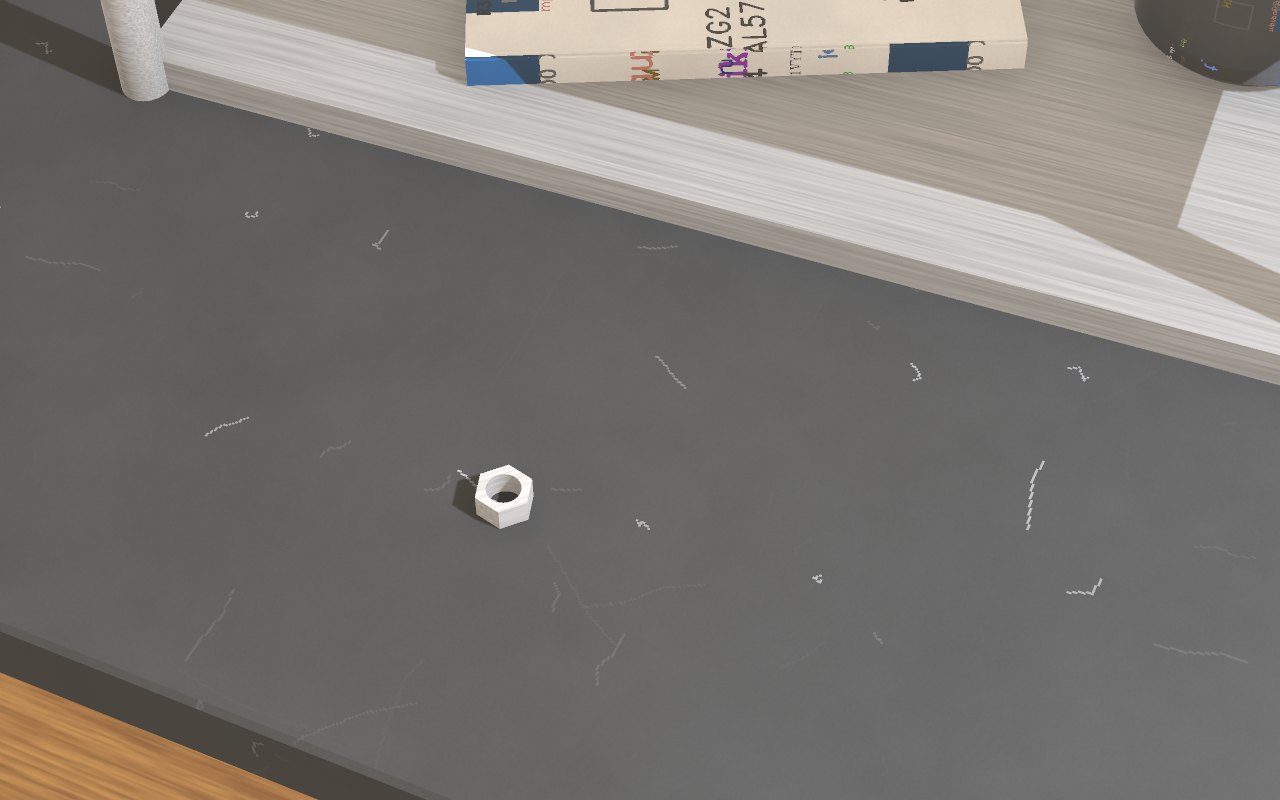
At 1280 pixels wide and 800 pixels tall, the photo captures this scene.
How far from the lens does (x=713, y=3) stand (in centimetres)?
85.1

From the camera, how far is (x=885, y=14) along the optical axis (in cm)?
84.6

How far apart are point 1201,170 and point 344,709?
338mm

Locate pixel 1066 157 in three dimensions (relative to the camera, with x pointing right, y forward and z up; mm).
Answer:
(143, 817, 81)

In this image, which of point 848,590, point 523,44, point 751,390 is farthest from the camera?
point 523,44

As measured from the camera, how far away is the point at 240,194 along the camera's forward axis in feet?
2.73

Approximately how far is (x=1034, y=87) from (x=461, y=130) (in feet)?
0.65

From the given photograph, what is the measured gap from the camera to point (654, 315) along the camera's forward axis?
0.79 m

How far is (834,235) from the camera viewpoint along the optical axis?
0.80 m

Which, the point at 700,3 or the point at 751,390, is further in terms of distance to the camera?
the point at 700,3

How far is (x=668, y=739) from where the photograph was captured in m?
0.69

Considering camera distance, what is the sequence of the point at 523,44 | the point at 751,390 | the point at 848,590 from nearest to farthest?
1. the point at 848,590
2. the point at 751,390
3. the point at 523,44

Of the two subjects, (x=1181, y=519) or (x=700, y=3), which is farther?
(x=700, y=3)

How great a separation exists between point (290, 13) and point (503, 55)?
3.45 inches

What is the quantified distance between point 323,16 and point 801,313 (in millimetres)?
212

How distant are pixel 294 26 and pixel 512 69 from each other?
85mm

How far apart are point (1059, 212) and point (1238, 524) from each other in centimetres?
12.7

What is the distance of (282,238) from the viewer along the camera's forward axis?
818 millimetres

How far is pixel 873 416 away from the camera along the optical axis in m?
0.76

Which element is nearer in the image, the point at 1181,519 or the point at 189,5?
the point at 1181,519

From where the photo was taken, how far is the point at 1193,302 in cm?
77.5

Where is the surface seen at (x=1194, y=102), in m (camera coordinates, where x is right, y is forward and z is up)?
(0.190, 0.834, 0.102)

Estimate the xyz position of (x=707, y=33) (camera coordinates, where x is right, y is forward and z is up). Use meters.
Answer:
(0.023, 0.841, 0.127)
